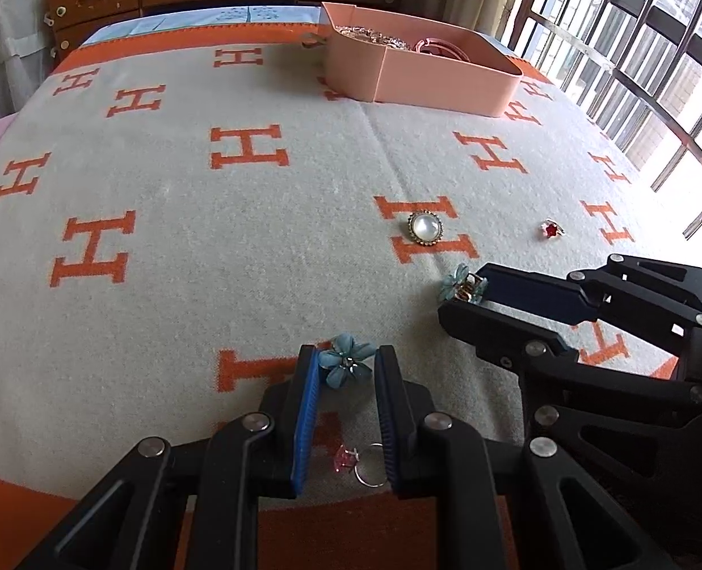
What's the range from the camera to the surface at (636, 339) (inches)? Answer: 6.6 inches, roughly.
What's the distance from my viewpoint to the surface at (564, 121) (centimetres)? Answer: Close to 31.6 centimetres.
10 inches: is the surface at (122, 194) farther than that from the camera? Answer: No
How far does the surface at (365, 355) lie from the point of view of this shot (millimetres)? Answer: It's about 136 millimetres away.
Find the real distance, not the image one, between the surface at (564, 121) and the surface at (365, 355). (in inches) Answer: My estimate is 14.6 inches.
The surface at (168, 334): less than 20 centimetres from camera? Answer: Yes
